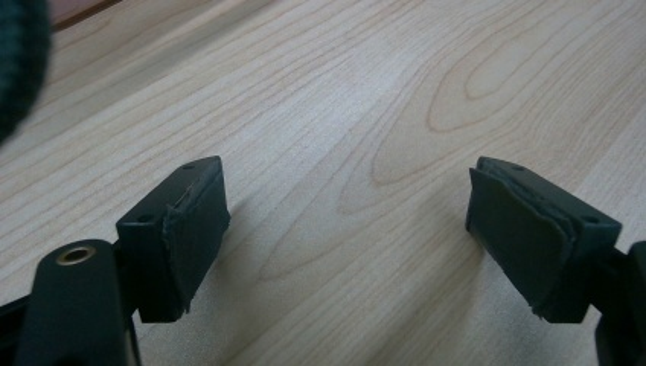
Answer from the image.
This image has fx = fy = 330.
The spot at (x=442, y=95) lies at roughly 5.0 inches from the camera.
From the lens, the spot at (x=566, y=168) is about 4.5 inches away.
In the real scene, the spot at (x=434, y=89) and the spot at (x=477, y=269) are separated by 2.7 inches, point to point.
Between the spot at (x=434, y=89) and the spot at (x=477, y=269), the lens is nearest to the spot at (x=477, y=269).
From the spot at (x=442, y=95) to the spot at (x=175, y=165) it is 4.0 inches.
